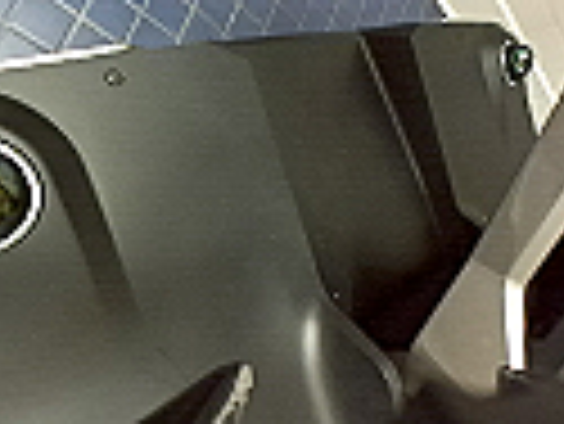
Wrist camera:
### What's the distance to the spot at pixel column 466, row 137 from the camera position?
Depth: 41.9 cm.

### Tell me if the spot at pixel column 15, row 281 is nearer to the camera than 35 cm.
Yes.

### From where the camera stands, is the spot at pixel column 87, row 354 or the spot at pixel column 331, row 399 closer?
The spot at pixel column 87, row 354 is nearer.

### Give me the depth of the spot at pixel column 92, row 92.
It's about 22.0 cm away.

### am i right that the spot at pixel column 340, row 290 is further from camera than the spot at pixel column 390, row 390
Yes.

